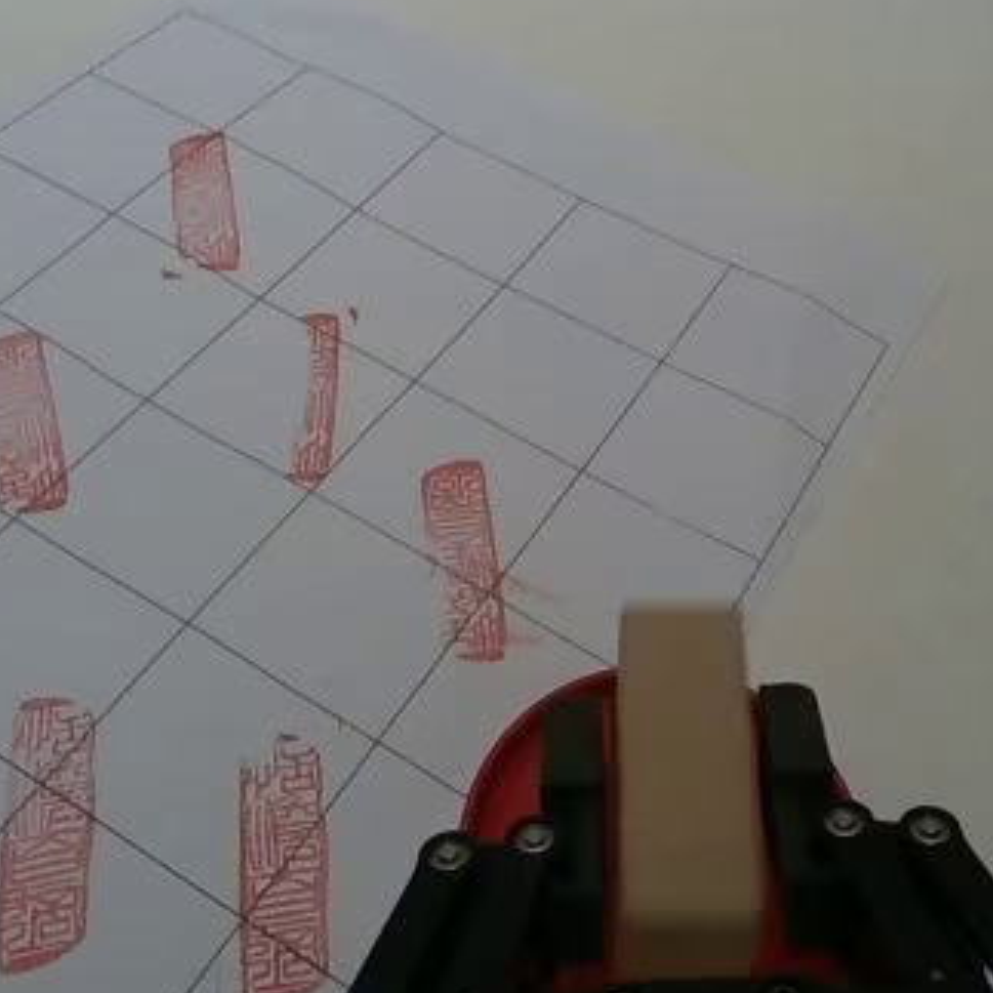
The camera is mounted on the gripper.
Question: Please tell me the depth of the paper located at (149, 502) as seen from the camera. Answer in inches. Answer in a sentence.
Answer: From the lens, the paper located at (149, 502) is about 9.1 in away.

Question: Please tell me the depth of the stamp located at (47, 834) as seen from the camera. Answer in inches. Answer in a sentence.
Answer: From the lens, the stamp located at (47, 834) is about 7.6 in away.

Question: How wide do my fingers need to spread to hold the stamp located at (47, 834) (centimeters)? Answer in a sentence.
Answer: For the stamp located at (47, 834), the width is 1.4 cm.

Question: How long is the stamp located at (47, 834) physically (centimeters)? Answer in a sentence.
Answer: Tip to tip, the stamp located at (47, 834) measures about 4.3 cm.

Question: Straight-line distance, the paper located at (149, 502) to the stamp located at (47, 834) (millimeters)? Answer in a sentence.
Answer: In the real scene, the paper located at (149, 502) and the stamp located at (47, 834) are separated by 64 mm, point to point.

